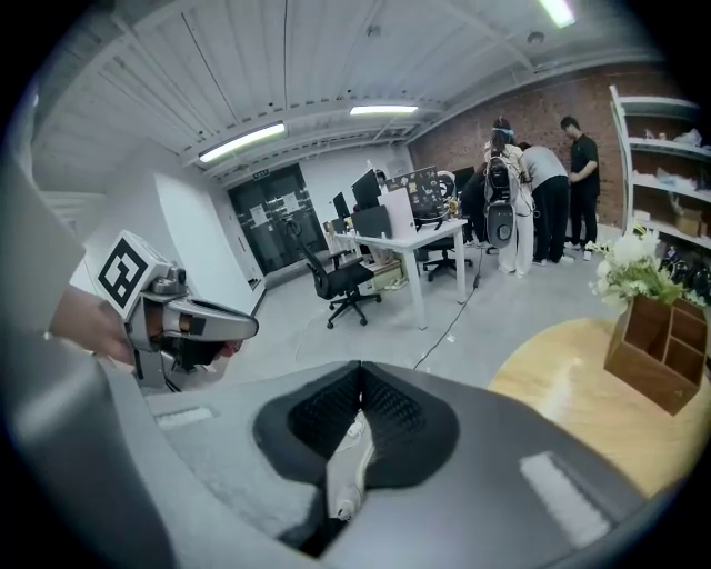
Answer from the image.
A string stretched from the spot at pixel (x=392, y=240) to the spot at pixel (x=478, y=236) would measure 6.9 ft.
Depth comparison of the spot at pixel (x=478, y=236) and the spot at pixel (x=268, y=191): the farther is the spot at pixel (x=268, y=191).
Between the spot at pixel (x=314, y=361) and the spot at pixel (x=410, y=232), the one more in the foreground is the spot at pixel (x=410, y=232).
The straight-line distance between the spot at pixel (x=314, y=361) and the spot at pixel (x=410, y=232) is 4.2 ft.
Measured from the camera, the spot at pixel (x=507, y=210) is 3.8 ft away.
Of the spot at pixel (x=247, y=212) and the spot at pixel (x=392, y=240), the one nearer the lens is the spot at pixel (x=392, y=240).
